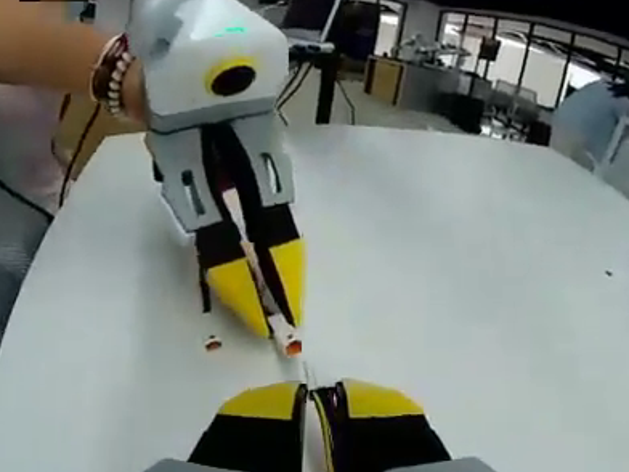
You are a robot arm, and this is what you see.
The z-distance from the camera to pixel (x=159, y=241) is 269 millimetres.
Along the viewing axis, pixel (x=498, y=402) lies beyond pixel (x=153, y=448) by 41 millimetres.
Pixel (x=466, y=211) has a depth from the camera of 383 millimetres.
